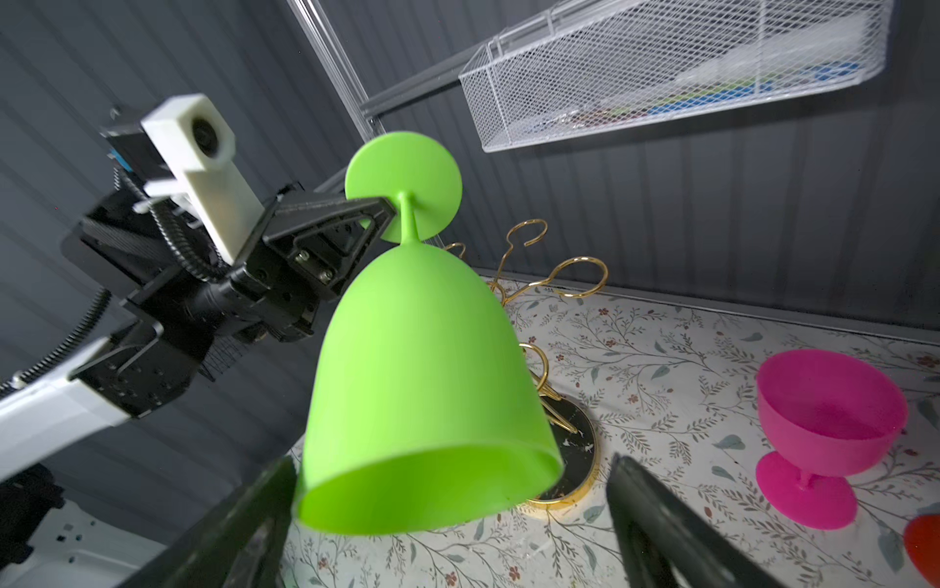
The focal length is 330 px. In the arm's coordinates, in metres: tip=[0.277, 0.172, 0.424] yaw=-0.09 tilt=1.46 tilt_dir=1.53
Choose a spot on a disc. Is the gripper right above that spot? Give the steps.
Disc: pixel (403, 162)
Spot straight below the gripper: (449, 474)
Error right in the image ≈ -0.009 m
Error up in the image ≈ 0.153 m
Image right, in the arm's axes = (cos(yaw), sin(yaw)) = (cos(-0.09), sin(-0.09)) = (0.996, -0.090)
Image up, in the arm's axes = (-sin(yaw), cos(yaw)) = (0.090, 0.996)
Move = error right × image right + error up × image up = -0.009 × (0.996, -0.090) + 0.153 × (0.090, 0.996) = (0.005, 0.153) m
Target = tip + move = (0.277, 0.172) + (0.005, 0.153) = (0.282, 0.325) m
Length of the move = √(0.005² + 0.153²) = 0.153 m
Lined up (within 0.02 m)? 0.153 ≥ 0.02, so no
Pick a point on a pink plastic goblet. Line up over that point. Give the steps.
Pink plastic goblet: pixel (830, 407)
Spot straight below the gripper: (449, 474)
Error right in the image ≈ 0.260 m
Error up in the image ≈ 0.144 m
Image right, in the arm's axes = (cos(yaw), sin(yaw)) = (cos(-0.09), sin(-0.09)) = (0.996, -0.090)
Image up, in the arm's axes = (-sin(yaw), cos(yaw)) = (0.090, 0.996)
Move = error right × image right + error up × image up = 0.260 × (0.996, -0.090) + 0.144 × (0.090, 0.996) = (0.272, 0.120) m
Target = tip + move = (0.277, 0.172) + (0.272, 0.120) = (0.549, 0.292) m
Length of the move = √(0.272² + 0.120²) = 0.297 m
Lined up already (within 0.02 m)? 0.297 ≥ 0.02, so no
